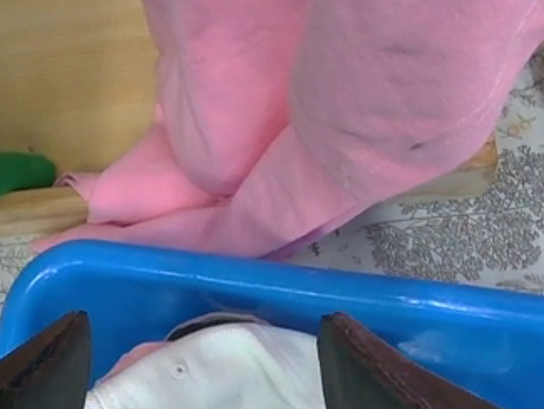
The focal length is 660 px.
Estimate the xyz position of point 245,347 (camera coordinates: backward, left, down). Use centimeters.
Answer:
(-30.6, 1.3, 6.8)

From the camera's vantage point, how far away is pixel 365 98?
0.18m

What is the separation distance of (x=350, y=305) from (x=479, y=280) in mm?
152

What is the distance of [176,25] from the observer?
293 millimetres

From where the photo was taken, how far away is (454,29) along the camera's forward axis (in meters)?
0.15

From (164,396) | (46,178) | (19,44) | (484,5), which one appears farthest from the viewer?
(19,44)

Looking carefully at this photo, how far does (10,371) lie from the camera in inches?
4.13

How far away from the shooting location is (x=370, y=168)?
204mm

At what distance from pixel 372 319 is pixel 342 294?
0.87 inches

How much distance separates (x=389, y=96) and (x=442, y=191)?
0.28 metres

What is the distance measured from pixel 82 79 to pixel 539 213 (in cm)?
34.7

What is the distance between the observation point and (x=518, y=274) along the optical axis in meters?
0.43

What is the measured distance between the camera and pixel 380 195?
21.5cm

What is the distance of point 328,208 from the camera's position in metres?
0.31

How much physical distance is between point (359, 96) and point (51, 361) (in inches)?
4.20

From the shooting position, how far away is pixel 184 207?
0.41 meters

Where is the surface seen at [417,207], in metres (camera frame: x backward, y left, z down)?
(-0.453, -0.097, 0.002)

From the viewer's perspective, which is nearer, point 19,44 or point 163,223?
point 163,223

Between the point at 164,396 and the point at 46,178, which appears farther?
the point at 46,178

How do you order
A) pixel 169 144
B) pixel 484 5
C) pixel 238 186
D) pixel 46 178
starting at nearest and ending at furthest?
1. pixel 484 5
2. pixel 238 186
3. pixel 169 144
4. pixel 46 178

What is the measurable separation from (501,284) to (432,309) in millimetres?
142

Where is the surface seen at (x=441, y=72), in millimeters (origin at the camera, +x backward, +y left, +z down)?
(-166, -41, -32)

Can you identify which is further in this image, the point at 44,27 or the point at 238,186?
the point at 44,27
